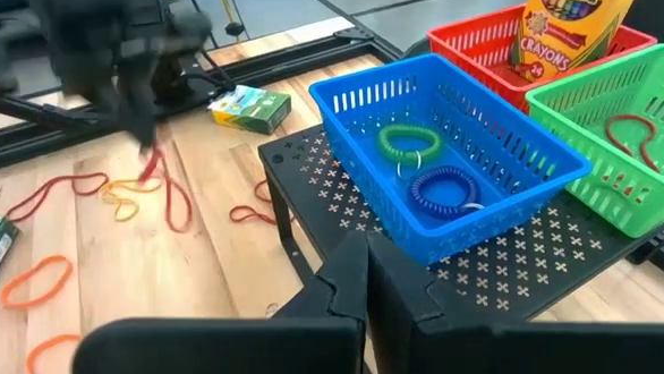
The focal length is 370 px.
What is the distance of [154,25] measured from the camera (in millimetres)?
296

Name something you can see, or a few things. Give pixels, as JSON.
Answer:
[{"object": "band", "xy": [150, 167]}]

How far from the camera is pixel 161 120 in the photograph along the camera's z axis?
1.889 feet

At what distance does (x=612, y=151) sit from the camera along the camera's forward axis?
206 millimetres

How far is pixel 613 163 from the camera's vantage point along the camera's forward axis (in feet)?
0.68

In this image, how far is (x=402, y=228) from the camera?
0.642 ft

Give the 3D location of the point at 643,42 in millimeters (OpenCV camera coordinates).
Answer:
(255, -119, 294)

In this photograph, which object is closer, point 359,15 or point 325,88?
point 325,88

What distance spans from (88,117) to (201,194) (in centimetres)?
23.7

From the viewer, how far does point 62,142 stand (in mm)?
535

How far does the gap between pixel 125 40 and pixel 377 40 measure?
51.0 centimetres

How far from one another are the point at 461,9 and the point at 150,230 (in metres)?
3.20

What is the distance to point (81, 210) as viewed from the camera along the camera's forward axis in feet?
1.49

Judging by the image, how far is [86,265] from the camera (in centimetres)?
39.7

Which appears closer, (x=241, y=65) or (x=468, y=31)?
(x=468, y=31)

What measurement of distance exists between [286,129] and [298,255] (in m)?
0.22

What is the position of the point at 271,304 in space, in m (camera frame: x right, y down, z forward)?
(-0.059, 0.114, 0.358)

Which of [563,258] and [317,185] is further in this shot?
[317,185]
